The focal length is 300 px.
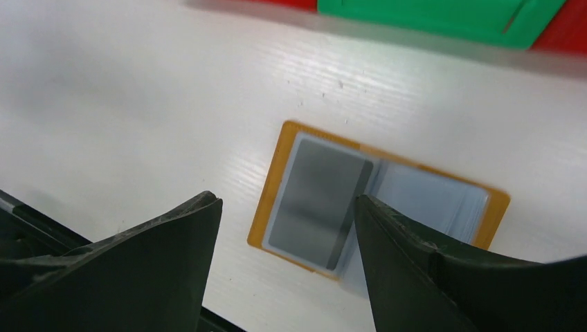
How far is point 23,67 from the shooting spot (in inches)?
11.86

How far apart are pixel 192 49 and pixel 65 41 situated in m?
0.14

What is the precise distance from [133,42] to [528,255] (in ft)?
1.14

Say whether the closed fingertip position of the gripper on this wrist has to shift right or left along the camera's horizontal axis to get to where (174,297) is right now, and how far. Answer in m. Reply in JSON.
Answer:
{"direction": "left", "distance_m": 0.034}

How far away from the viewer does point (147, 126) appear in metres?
0.27

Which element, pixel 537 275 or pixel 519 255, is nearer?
pixel 537 275

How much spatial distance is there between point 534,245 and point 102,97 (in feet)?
1.20

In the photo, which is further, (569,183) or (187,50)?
(187,50)

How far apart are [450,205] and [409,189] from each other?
2.9 centimetres

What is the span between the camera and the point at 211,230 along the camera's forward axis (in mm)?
135

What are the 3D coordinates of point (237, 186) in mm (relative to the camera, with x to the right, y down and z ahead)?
(-45, 18, 248)

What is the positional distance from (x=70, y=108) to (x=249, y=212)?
20.9cm

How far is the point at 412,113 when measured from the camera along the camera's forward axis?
0.21m

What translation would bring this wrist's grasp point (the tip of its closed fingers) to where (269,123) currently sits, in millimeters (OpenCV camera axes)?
(-14, -51, 87)

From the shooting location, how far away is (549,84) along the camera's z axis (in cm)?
18.5

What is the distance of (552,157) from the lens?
187 mm

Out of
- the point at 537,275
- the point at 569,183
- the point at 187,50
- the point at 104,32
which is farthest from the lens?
the point at 104,32

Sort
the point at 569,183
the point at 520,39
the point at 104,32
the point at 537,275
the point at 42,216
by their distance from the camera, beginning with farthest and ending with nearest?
1. the point at 42,216
2. the point at 104,32
3. the point at 569,183
4. the point at 520,39
5. the point at 537,275

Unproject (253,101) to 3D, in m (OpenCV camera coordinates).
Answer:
(-0.030, -0.051, 0.238)

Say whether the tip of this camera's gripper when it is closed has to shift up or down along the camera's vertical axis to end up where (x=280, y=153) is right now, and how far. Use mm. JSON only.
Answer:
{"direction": "up", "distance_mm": 27}

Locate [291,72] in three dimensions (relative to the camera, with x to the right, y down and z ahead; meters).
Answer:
(0.001, -0.070, 0.228)

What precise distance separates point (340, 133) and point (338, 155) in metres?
0.02

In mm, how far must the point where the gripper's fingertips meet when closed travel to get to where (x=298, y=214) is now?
86

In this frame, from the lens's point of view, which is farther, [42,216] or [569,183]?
[42,216]

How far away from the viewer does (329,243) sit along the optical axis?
0.745ft

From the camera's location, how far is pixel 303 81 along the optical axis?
0.742ft

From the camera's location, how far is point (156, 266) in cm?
8.0
